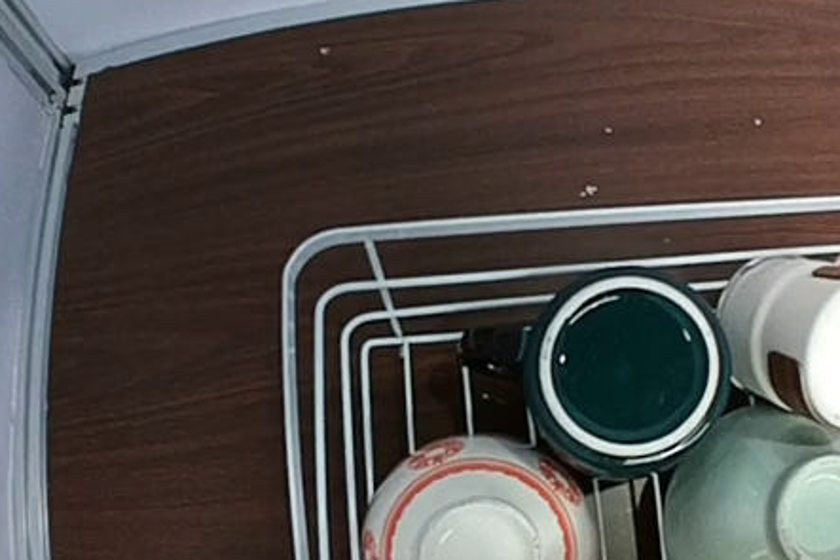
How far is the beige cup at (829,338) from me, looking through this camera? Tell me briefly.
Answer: 22.2 cm or so.
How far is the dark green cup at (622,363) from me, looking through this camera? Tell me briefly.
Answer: 23.6 cm or so.
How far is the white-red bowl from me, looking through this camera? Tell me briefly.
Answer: 23.6 cm or so.
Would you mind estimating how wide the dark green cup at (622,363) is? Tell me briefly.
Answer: That'd be about 7.6 cm.
